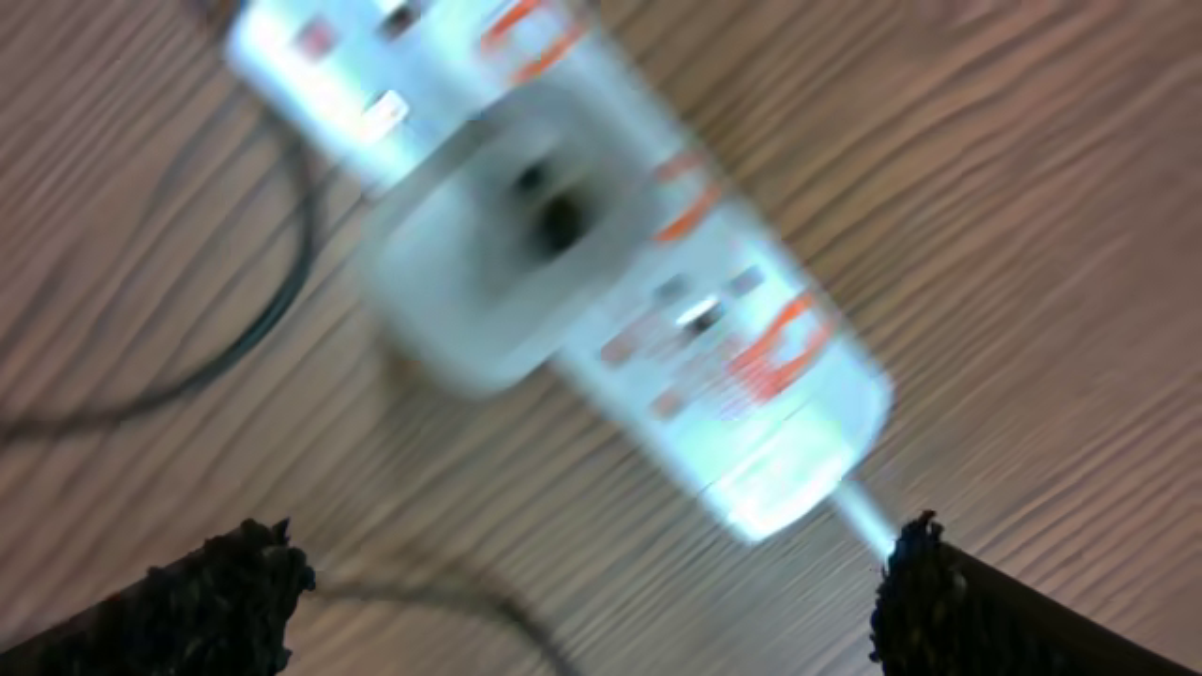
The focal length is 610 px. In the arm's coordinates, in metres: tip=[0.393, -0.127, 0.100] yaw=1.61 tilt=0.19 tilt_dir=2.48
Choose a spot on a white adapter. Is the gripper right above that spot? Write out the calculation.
White adapter: pixel (570, 250)
Going straight down, the gripper lands at: (560, 377)
Error right in the picture: about 0.001 m
Error up in the picture: about 0.041 m
Picture right, in the arm's axes = (cos(yaw), sin(yaw)) = (cos(1.61), sin(1.61)) = (-0.039, 0.999)
Picture up, in the arm's axes = (-sin(yaw), cos(yaw)) = (-0.999, -0.039)
Move = error right * picture right + error up * picture up = 0.001 * (-0.039, 0.999) + 0.041 * (-0.999, -0.039) = (-0.041, -0.001) m
Target = tip + move = (0.393, -0.127) + (-0.041, -0.001) = (0.352, -0.128) m
Distance to move = sqrt((-0.041)^2 + (-0.001)^2) = 0.041 m
Lined up (within 0.02 m)? 0.041 >= 0.02, so no
